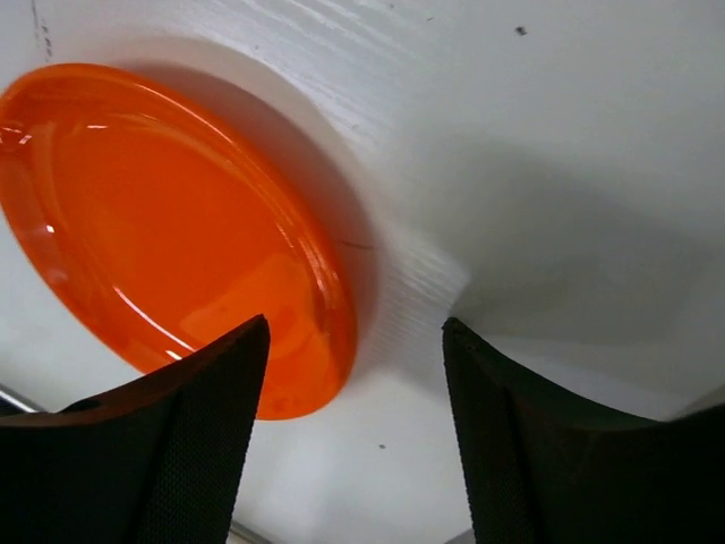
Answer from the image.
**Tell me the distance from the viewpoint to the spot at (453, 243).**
Maybe 0.125 meters.

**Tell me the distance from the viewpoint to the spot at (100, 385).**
Maybe 0.300 meters.

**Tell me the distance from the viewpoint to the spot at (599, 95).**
Maybe 0.090 meters.

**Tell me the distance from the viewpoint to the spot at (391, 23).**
Maybe 0.097 meters.

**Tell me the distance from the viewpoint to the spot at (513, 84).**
Maybe 0.095 meters.

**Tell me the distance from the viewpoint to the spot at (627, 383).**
Maybe 0.131 meters.

